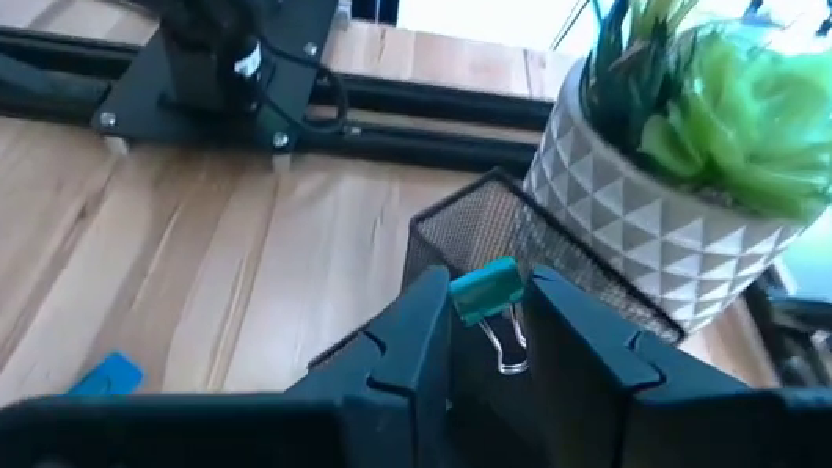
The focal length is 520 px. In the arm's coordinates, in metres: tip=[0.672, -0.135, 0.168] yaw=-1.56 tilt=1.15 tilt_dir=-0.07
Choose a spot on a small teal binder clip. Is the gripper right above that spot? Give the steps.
Small teal binder clip: at (484, 286)
Spot straight below the gripper: (493, 288)
Gap right in the picture ≈ -0.003 m
Gap up in the picture ≈ -0.001 m
Picture right, in the arm's axes = (cos(yaw), sin(yaw)) = (cos(-1.56), sin(-1.56)) = (0.011, -1.000)
Picture up, in the arm's axes = (-sin(yaw), cos(yaw)) = (1.000, 0.011)
Move = gap right * picture right + gap up * picture up = -0.003 * (0.011, -1.000) + (-0.001) * (1.000, 0.011) = (-0.001, 0.003) m
Target = tip + move = (0.672, -0.135) + (-0.001, 0.003) = (0.671, -0.132) m
Length of the move = sqrt((-0.001)^2 + 0.003^2) = 0.003 m
Lined up (within 0.02 m)? 0.003 < 0.02, so yes
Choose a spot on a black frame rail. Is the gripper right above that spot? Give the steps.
Black frame rail: at (418, 146)
Spot straight below the gripper: (493, 288)
Gap right in the picture ≈ -0.006 m
Gap up in the picture ≈ 0.212 m
Picture right, in the arm's axes = (cos(yaw), sin(yaw)) = (cos(-1.56), sin(-1.56)) = (0.011, -1.000)
Picture up, in the arm's axes = (-sin(yaw), cos(yaw)) = (1.000, 0.011)
Move = gap right * picture right + gap up * picture up = -0.006 * (0.011, -1.000) + 0.212 * (1.000, 0.011) = (0.212, 0.008) m
Target = tip + move = (0.672, -0.135) + (0.212, 0.008) = (0.884, -0.127) m
Length of the move = sqrt(0.212^2 + 0.008^2) = 0.212 m
Lined up (within 0.02 m)? 0.212 >= 0.02, so no
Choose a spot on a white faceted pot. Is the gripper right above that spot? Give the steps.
White faceted pot: at (685, 215)
Spot straight below the gripper: (493, 288)
Gap right in the picture ≈ 0.092 m
Gap up in the picture ≈ 0.074 m
Picture right, in the arm's axes = (cos(yaw), sin(yaw)) = (cos(-1.56), sin(-1.56)) = (0.011, -1.000)
Picture up, in the arm's axes = (-sin(yaw), cos(yaw)) = (1.000, 0.011)
Move = gap right * picture right + gap up * picture up = 0.092 * (0.011, -1.000) + 0.074 * (1.000, 0.011) = (0.075, -0.091) m
Target = tip + move = (0.672, -0.135) + (0.075, -0.091) = (0.747, -0.226) m
Length of the move = sqrt(0.075^2 + (-0.091)^2) = 0.118 m
Lined up (within 0.02 m)? 0.118 >= 0.02, so no
